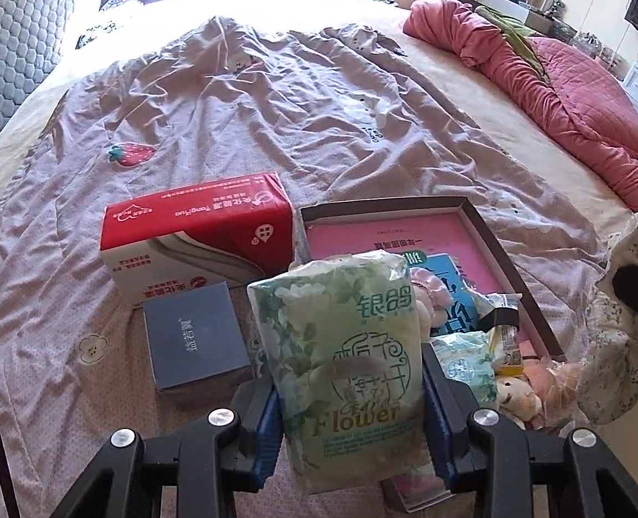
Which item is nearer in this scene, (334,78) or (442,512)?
(442,512)

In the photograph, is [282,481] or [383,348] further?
[282,481]

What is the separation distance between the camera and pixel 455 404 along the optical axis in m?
0.08

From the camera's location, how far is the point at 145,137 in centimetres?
46.9

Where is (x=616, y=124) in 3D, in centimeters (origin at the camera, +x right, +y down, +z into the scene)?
(77.3, -37.0, 58.5)

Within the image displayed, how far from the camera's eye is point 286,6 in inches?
41.83

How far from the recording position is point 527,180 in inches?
19.05

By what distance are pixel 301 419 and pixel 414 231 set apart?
336 millimetres

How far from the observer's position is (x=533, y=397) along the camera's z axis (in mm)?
239

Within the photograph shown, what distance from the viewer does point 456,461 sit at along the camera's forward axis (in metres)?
0.06

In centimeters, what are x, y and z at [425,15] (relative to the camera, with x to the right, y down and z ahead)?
(34.3, -85.1, 91.1)

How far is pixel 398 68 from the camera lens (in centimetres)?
66.3

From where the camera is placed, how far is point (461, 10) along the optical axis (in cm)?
85.5

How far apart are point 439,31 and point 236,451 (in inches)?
48.76

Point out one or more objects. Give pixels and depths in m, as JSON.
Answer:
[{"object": "rumpled lilac quilt", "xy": [249, 111], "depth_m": 0.517}, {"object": "small plush toys", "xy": [519, 393], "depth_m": 0.237}, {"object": "red tissue box", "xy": [199, 238], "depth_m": 0.275}]

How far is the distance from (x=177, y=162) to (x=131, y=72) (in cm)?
31.3

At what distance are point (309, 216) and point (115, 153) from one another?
1.053ft

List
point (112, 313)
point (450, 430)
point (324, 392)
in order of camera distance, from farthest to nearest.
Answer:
1. point (112, 313)
2. point (324, 392)
3. point (450, 430)
